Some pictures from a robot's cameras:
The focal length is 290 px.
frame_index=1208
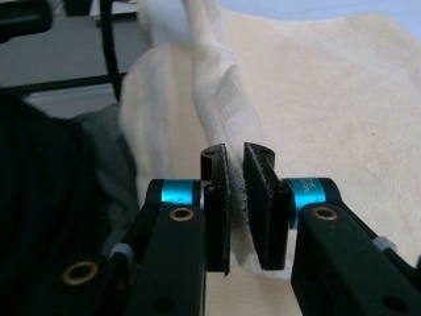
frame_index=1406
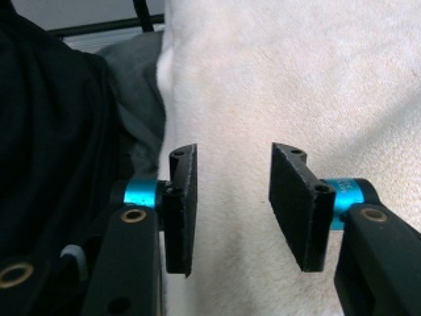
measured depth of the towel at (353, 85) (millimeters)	192
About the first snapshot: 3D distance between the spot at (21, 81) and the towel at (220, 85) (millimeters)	1619
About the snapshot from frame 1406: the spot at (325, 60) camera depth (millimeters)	207
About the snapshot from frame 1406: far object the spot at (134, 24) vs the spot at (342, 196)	spot at (134, 24)
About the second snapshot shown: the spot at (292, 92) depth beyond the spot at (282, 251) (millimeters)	56
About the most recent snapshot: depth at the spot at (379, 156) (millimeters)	161
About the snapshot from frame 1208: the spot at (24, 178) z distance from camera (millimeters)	261
